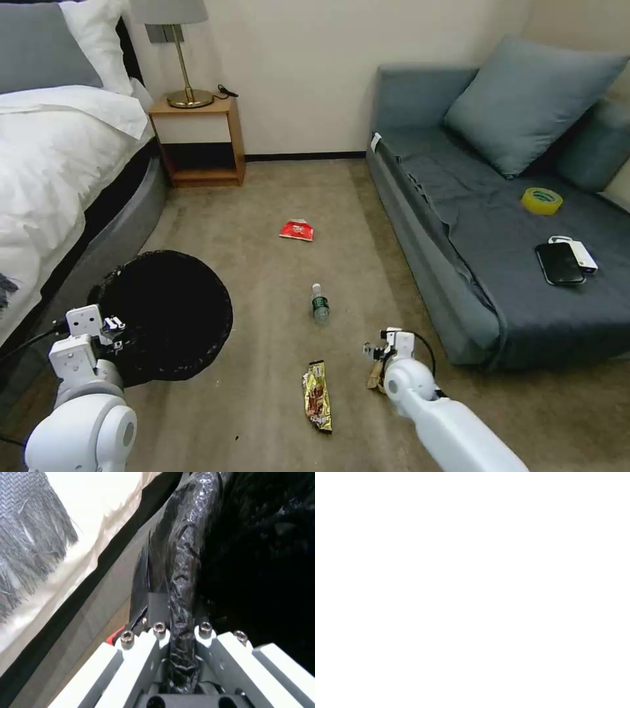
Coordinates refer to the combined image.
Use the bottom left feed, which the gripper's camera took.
proximity winner the spot at [9, 498] vs the spot at [51, 606]: the spot at [9, 498]
the spot at [152, 605] range from camera: 11.4 cm
the spot at [36, 499] distance from viewpoint: 29.5 cm
nearer to lens (the spot at [102, 670] / the spot at [122, 536]): the spot at [102, 670]
